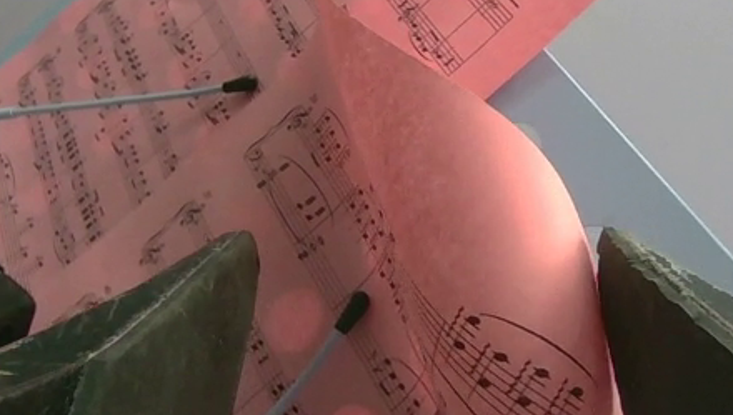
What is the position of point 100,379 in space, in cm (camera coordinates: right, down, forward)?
(-2.9, 1.9, 8.4)

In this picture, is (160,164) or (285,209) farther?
(160,164)

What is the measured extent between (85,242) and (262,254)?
0.085 metres

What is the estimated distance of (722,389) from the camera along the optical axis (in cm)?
8.5

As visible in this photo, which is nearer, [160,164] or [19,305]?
[19,305]

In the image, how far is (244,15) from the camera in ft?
0.960

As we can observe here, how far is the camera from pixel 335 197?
0.245 metres

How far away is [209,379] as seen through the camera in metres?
0.121

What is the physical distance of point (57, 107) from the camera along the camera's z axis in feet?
1.074

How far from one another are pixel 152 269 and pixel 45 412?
0.206 meters

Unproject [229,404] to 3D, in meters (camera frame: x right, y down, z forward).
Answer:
(-0.024, 0.035, 0.133)

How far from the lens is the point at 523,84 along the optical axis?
0.723ft

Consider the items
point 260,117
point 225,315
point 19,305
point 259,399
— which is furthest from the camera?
point 260,117

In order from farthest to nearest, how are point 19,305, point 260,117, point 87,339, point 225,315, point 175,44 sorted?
point 175,44 → point 260,117 → point 19,305 → point 225,315 → point 87,339

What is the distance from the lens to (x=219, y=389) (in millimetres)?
127

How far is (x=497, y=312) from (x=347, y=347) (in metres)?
0.105

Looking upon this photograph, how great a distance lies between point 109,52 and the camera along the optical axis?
33.0 cm

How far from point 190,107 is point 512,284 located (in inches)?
7.67

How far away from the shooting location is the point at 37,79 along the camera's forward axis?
1.149 feet

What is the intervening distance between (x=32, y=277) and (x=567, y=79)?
224 millimetres

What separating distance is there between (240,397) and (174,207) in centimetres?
7.8

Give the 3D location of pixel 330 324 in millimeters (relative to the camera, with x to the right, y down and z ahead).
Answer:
(-11, 37, 234)
